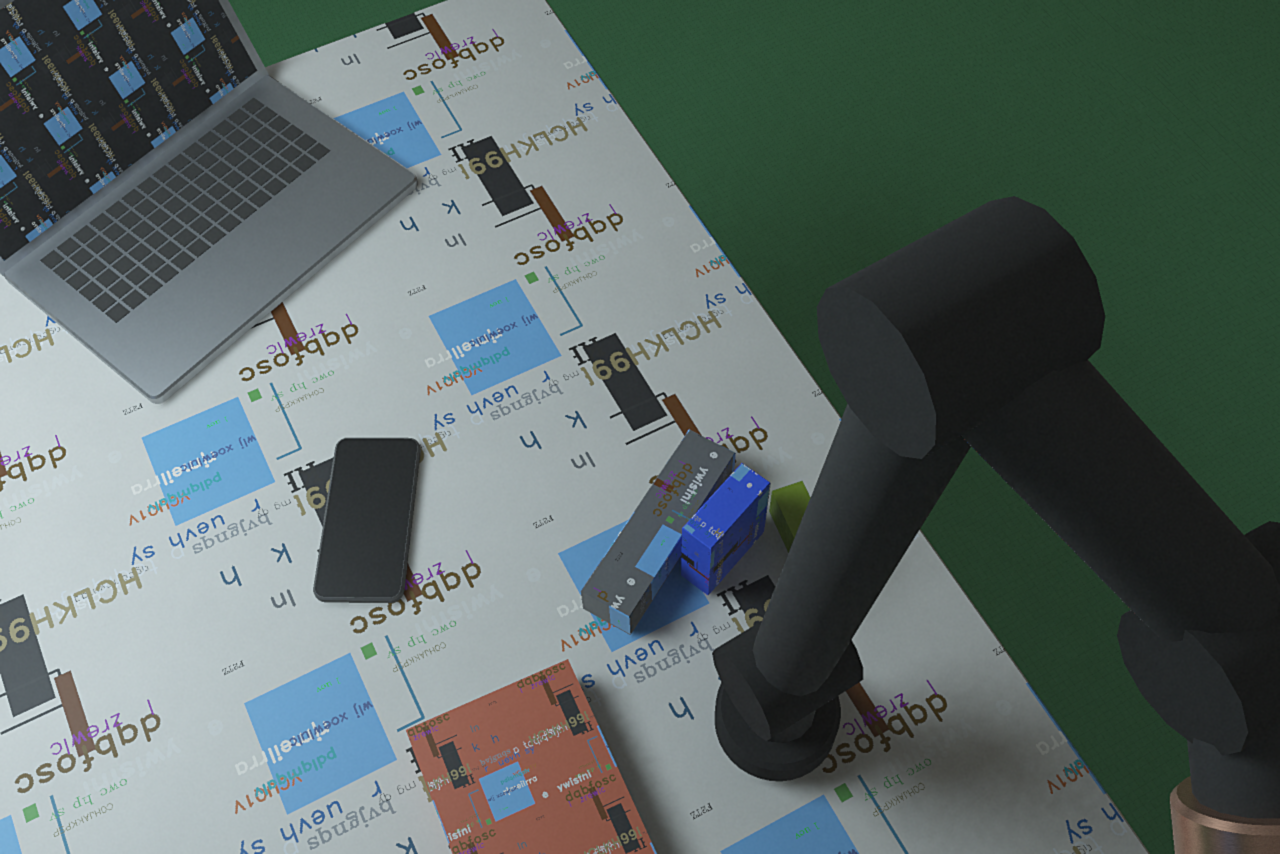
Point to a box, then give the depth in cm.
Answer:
(724, 528), 100.2 cm

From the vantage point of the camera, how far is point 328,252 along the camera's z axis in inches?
48.70

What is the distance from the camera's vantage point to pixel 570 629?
105.6 centimetres

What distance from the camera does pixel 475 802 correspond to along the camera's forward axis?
0.957 meters

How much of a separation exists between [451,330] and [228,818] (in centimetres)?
45.4

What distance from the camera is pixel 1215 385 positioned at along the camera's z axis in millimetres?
2171

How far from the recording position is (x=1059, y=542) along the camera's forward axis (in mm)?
2034

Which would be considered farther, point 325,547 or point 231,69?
point 231,69

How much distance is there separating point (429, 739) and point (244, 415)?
354 mm

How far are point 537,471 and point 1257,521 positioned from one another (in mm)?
1383

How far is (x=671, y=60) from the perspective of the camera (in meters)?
2.565

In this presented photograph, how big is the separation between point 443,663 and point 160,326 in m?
0.418

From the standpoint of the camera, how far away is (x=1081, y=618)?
77.58 inches

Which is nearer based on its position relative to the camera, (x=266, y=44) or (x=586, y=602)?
(x=586, y=602)

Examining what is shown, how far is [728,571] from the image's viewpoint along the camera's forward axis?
1.075 m

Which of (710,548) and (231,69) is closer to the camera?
(710,548)

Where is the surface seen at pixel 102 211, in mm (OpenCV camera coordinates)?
(-508, -204, 1266)

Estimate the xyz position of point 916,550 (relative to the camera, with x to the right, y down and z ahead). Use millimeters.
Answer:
(224, 100, 1085)
